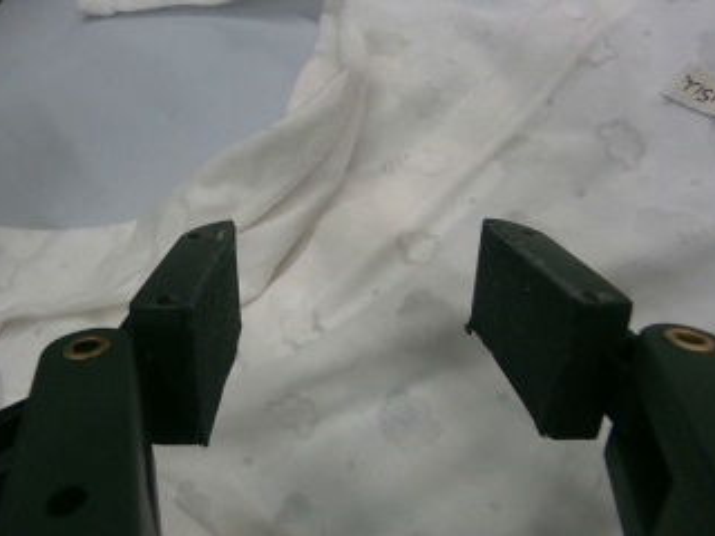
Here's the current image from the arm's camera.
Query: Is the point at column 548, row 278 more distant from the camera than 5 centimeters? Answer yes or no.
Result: yes
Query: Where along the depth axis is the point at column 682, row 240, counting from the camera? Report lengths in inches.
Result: 5.4 inches
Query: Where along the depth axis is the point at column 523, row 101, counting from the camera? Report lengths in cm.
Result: 16.8 centimeters
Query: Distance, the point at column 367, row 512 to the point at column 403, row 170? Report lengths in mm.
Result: 106 millimeters
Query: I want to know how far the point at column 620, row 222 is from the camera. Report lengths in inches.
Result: 5.7 inches
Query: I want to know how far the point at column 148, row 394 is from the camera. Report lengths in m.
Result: 0.076 meters
